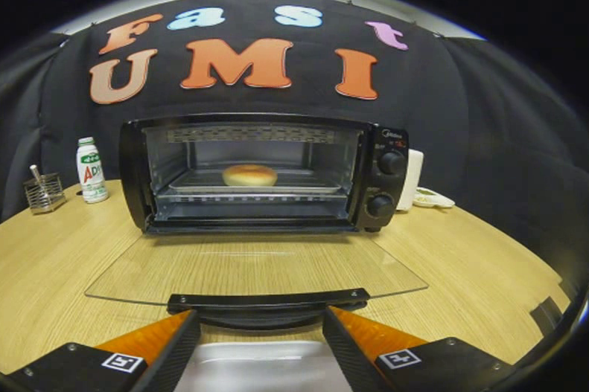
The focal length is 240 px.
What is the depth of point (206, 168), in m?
0.46
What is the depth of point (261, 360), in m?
0.15
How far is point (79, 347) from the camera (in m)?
0.07
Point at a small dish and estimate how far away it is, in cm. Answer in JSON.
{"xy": [434, 198], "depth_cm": 52.4}
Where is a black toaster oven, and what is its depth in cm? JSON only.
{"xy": [380, 175], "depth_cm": 28.0}
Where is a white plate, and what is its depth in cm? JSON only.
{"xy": [261, 391], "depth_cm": 11.9}
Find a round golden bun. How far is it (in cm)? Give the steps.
Pixel: (249, 175)
Endpoints: (222, 175), (277, 175)
Apparent size = 277 − 222 = 55 px
Physical size ≈ 7.8 cm
Depth = focal length × physical size ÷ apparent size = 240 × 7.8 ÷ 55 = 34.0 cm
